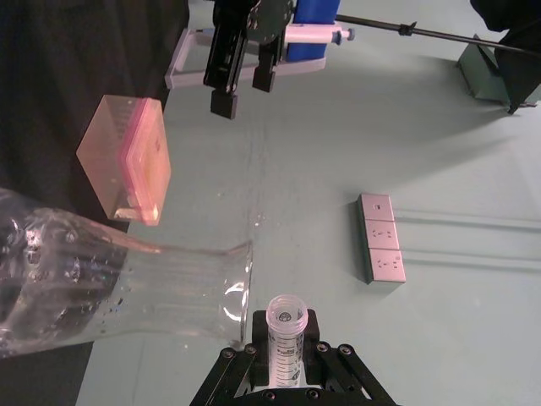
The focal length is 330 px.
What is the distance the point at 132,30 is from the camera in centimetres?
37.7

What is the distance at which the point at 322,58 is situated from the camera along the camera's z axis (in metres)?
0.57

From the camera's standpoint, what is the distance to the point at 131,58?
38.4 cm

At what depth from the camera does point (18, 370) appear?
9.53 inches

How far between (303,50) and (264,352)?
1.720 ft

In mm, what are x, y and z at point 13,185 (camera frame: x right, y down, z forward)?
(-164, -12, 212)

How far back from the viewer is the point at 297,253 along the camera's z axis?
83.7 cm

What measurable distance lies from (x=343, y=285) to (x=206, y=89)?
752 millimetres

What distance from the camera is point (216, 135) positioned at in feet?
3.27

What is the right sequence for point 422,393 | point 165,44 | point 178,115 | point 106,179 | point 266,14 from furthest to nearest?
point 178,115 > point 422,393 > point 165,44 > point 106,179 > point 266,14

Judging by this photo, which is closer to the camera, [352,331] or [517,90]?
[352,331]

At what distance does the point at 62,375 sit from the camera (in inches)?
12.12

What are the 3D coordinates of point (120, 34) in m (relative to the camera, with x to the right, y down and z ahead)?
(-0.155, -0.177, 0.344)

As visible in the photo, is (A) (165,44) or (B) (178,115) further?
(B) (178,115)

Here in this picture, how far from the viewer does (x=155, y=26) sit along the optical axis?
0.46 meters

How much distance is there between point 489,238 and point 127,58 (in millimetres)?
1003

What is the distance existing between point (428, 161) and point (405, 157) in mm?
80

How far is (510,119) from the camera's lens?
1.23 meters

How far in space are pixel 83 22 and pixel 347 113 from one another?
96.9cm

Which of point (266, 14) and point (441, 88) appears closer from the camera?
point (266, 14)

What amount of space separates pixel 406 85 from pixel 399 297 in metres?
0.84

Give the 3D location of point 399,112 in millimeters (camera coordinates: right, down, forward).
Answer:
(461, -324, 1174)

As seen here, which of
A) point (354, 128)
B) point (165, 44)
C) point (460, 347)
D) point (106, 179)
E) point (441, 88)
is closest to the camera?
point (106, 179)
